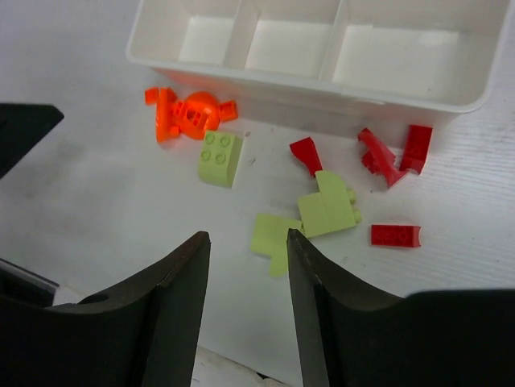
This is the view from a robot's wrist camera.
Question: Depth to the yellow-green lego at [219, 160], please. (in cm)
Answer: Looks like 28.9 centimetres.

Question: Hey, how wide's the yellow-green lego at [219, 160] (cm)?
Answer: It's about 3.5 centimetres across.

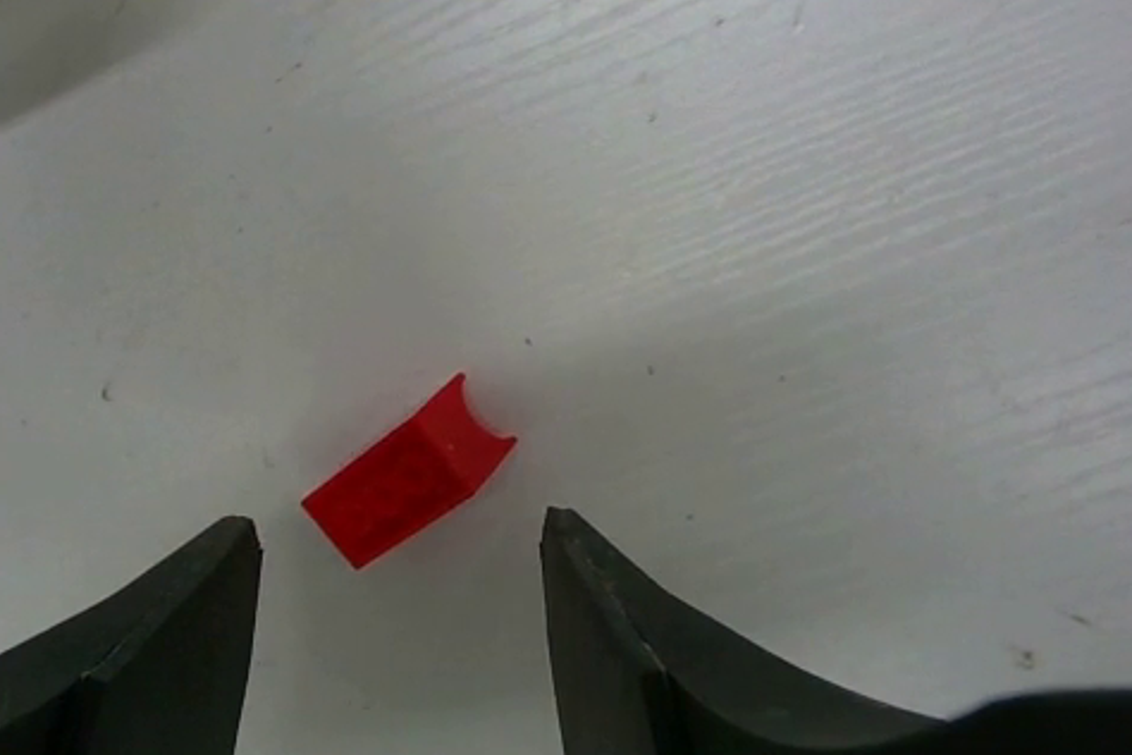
Question: Depth to the red lego at [435, 462], please. (in cm)
Answer: Looks like 15.5 centimetres.

Question: Hey, how wide's the red lego at [435, 462] (cm)?
Answer: It's about 1.6 centimetres across.

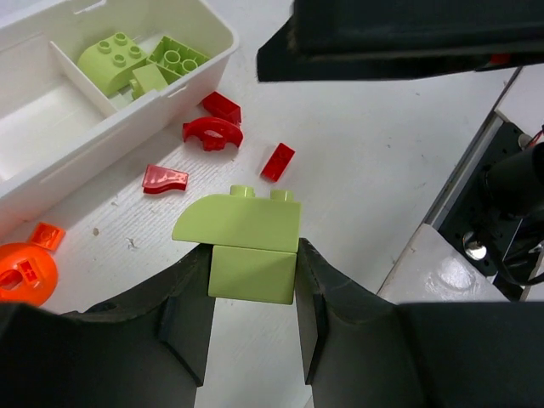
Question: Depth to the yellow-green lego at [240, 220], please. (in cm)
Answer: Looks like 12.8 centimetres.

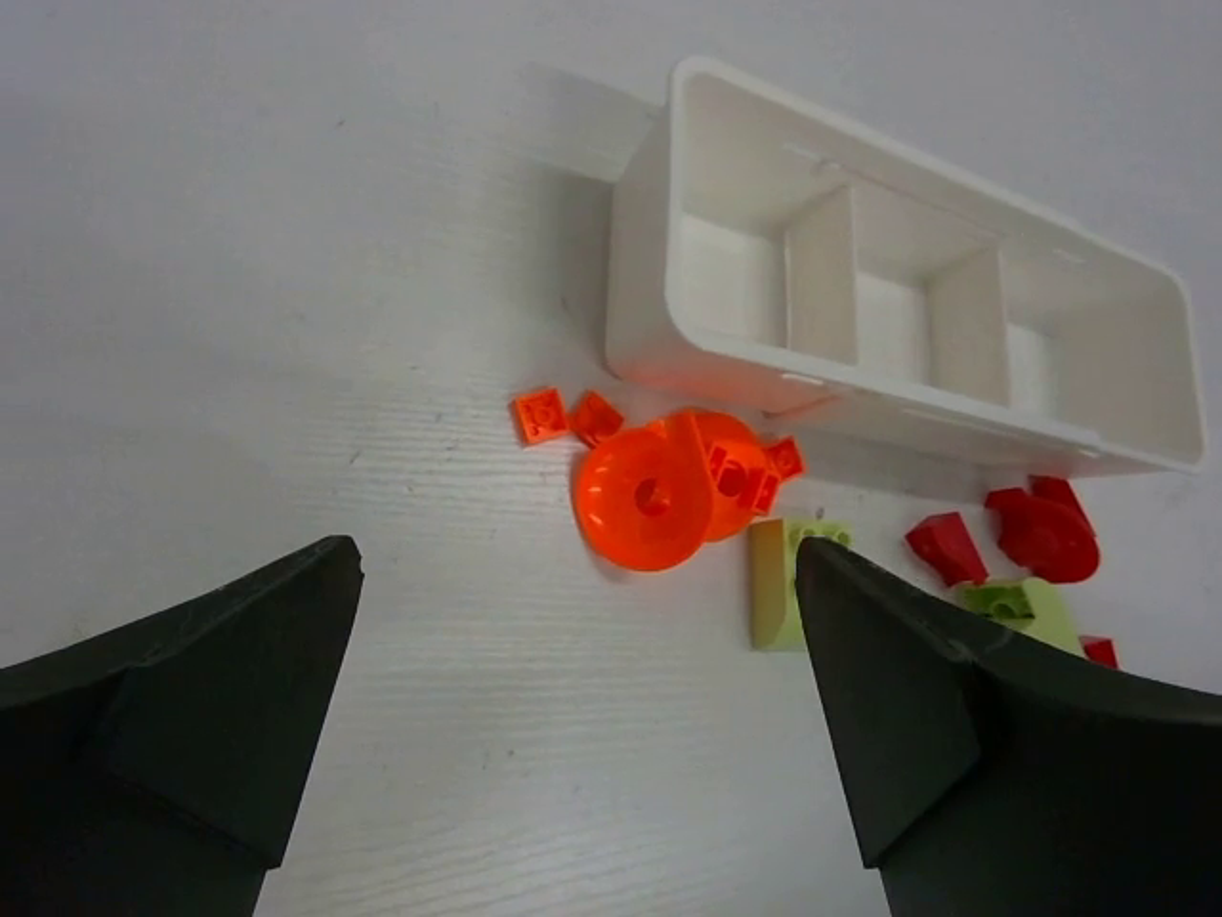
Question: Depth to the yellow-green lego at [774, 539], please. (in cm)
Answer: Looks like 27.3 centimetres.

